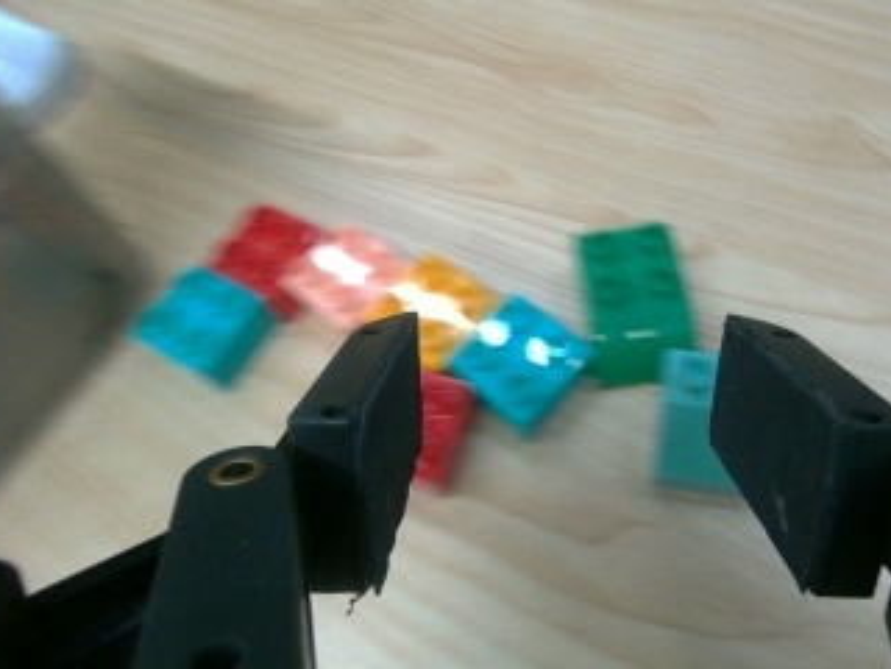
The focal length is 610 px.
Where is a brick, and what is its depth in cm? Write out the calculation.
Pixel: (477, 335)
Edges: (477, 326), (564, 395)
Span in pixels = √((564 − 477)² + (395 − 326)²) = 111 px
Physical span ≈ 3.4 cm
Depth = focal length × physical span / span in pixels = 610 × 3.4 / 111 = 18.7 cm
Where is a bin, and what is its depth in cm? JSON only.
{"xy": [6, 280], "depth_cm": 24.0}
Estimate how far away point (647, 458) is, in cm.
18.2
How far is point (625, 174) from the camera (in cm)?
23.1
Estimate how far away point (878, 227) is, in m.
0.209
